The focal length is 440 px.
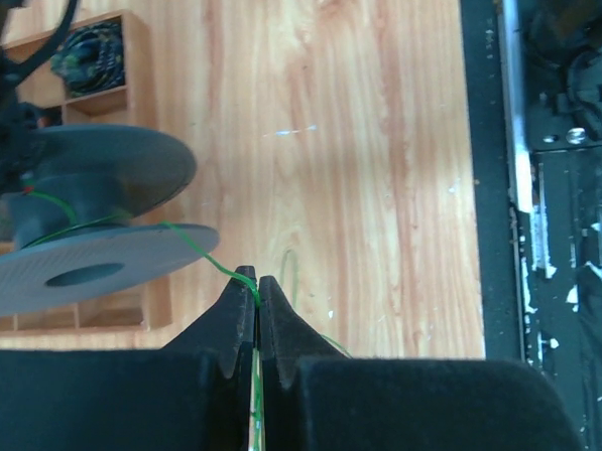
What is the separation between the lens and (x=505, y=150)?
425 millimetres

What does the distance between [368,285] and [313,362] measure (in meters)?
0.41

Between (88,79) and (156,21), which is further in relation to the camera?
(156,21)

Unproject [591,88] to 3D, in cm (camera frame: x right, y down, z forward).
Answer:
(24.6, -11.7, 39.2)

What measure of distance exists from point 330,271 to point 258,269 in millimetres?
75

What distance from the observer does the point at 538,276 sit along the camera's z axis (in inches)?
15.90

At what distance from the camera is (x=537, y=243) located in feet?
1.33

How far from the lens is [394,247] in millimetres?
429

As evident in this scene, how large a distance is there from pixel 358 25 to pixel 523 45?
6.01 inches

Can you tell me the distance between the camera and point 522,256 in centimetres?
40.8

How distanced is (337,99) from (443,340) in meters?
0.26

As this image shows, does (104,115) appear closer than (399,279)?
No

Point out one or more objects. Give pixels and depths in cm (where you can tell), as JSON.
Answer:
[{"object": "thin green cable", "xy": [212, 263]}, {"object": "black spool", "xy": [26, 275], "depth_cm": 24.9}]

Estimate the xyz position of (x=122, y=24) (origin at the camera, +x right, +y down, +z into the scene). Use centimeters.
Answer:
(-19.4, -21.8, 45.3)

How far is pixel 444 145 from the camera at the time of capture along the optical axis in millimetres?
424

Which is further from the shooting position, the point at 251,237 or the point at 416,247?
the point at 251,237

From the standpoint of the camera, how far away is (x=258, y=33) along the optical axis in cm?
46.8

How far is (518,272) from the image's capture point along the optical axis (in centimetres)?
40.7
